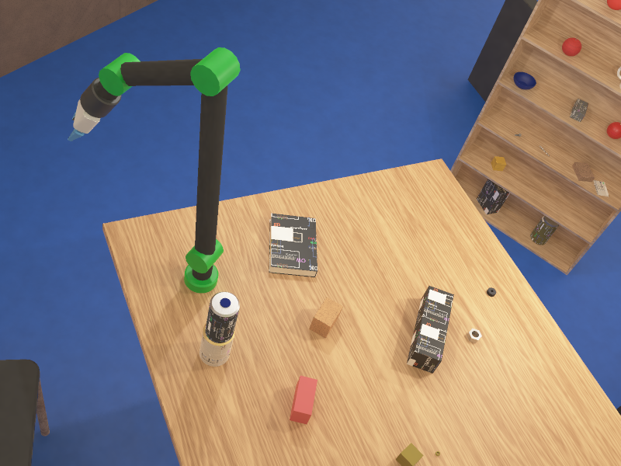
Which of these two is further from the camera: the book, the can @ 222,318?
the book

Does a 0.086 m opening suffice to grasp the book across its width?
no

distance from camera to the block @ 409,456?
1.6 m

